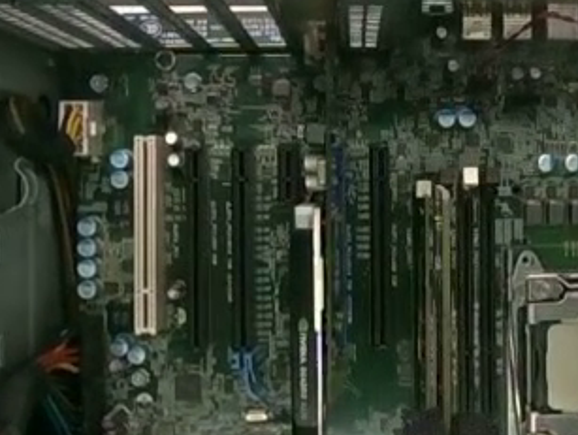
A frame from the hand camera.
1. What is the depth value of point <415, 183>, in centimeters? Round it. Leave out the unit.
32
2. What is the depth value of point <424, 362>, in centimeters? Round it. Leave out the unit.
34
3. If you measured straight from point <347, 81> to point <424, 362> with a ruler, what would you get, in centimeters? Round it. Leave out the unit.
13
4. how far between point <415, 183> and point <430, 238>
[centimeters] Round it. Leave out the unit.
3
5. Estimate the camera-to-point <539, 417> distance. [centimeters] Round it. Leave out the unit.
33
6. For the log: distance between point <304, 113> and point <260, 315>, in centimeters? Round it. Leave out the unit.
9
